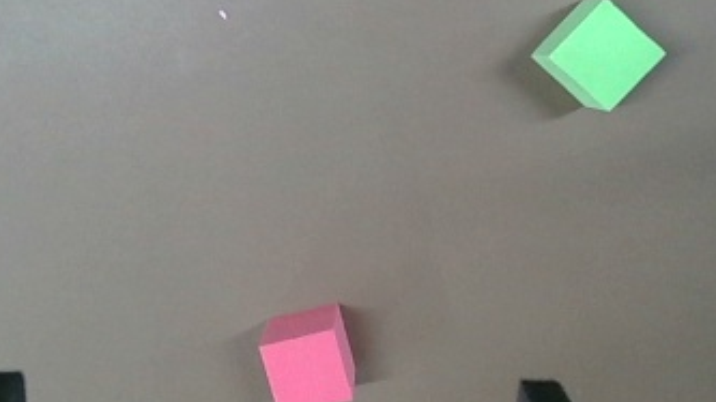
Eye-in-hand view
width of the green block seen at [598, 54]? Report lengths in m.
0.068 m
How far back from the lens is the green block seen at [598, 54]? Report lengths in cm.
59.7 cm
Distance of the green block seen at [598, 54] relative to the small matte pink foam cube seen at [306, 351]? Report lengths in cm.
31.2 cm
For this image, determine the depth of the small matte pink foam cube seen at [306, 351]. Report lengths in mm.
641 mm
